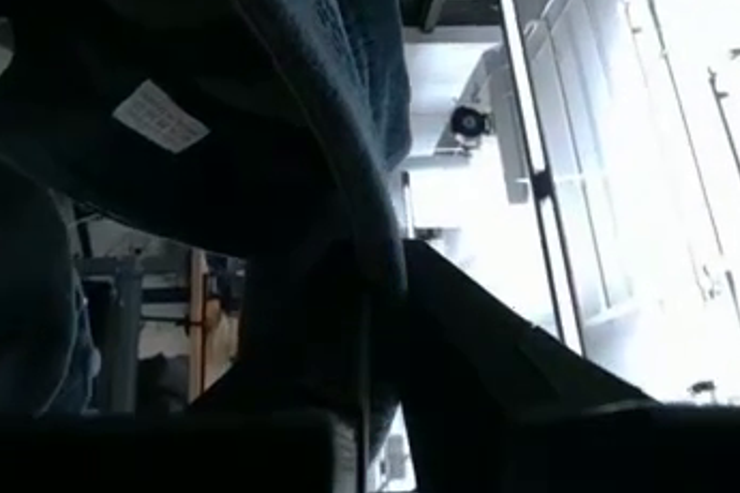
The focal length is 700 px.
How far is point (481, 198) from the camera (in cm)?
425.7
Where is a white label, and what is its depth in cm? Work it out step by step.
Position in the image: (153, 123)
Endpoints: (129, 96), (189, 147)
Size in pixels = sqrt((189 - 129)**2 + (147 - 96)**2) = 79 px
Real size ~ 1.5 cm
Distance from the camera = focal length * real size / size in pixels = 700 * 1.5 / 79 = 13.3 cm
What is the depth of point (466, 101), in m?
4.272
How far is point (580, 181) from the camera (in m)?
4.162
